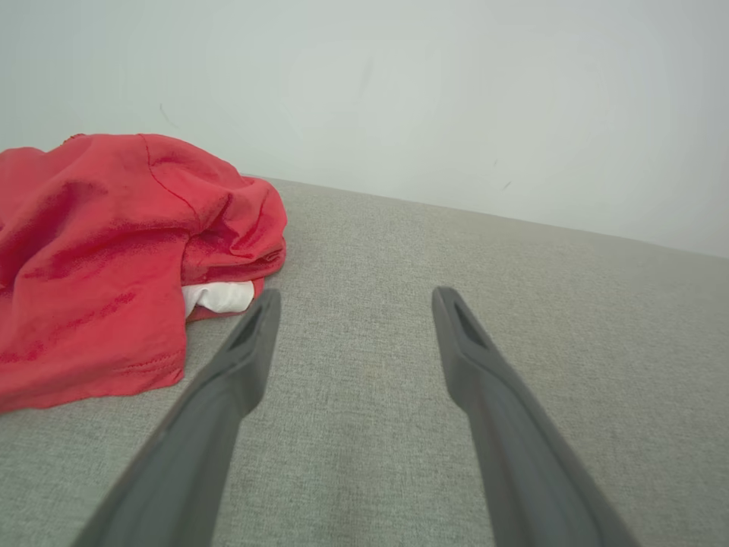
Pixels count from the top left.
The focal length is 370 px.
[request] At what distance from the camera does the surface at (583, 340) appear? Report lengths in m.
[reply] About 0.281 m.
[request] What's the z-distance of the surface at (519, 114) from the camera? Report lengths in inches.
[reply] It's roughly 23.1 in from the lens.
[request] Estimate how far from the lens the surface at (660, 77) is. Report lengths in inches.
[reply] The surface at (660, 77) sits about 21.8 in away.
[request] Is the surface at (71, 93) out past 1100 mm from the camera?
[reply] No.
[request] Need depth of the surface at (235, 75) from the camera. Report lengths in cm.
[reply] Close to 56.5 cm.
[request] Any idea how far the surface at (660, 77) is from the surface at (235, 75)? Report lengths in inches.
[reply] Looks like 25.1 in.
